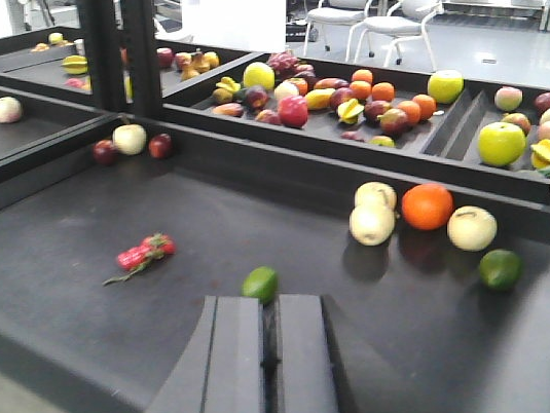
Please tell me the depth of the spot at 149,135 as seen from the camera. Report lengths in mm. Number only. 1346
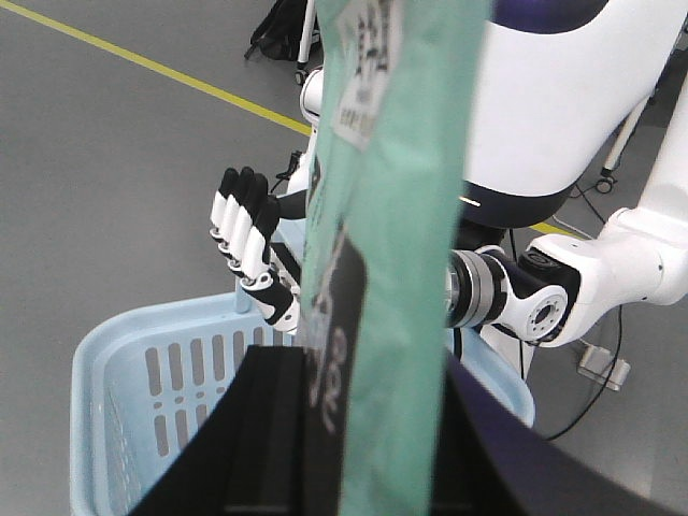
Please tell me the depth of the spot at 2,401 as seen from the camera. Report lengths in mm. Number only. 1257
